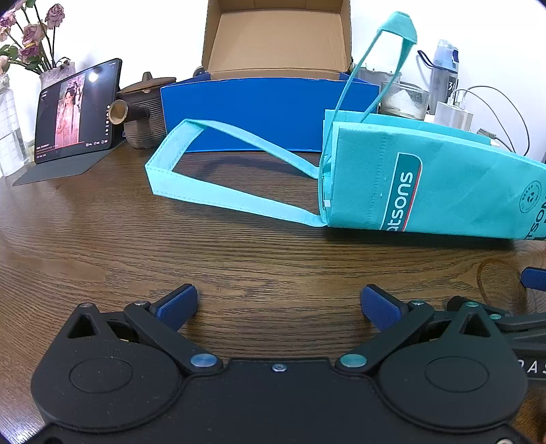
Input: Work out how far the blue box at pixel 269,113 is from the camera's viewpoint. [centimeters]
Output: The depth is 30.0 cm.
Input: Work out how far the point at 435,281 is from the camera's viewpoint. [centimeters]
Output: The depth is 16.1 cm.
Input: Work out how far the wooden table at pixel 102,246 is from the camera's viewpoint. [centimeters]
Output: The depth is 18.6 cm.
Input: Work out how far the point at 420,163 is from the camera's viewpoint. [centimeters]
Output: The depth is 13.4 cm.
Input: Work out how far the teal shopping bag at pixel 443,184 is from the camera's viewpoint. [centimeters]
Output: The depth is 14.1 cm.
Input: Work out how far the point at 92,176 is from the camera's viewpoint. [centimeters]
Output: The depth is 29.8 cm.
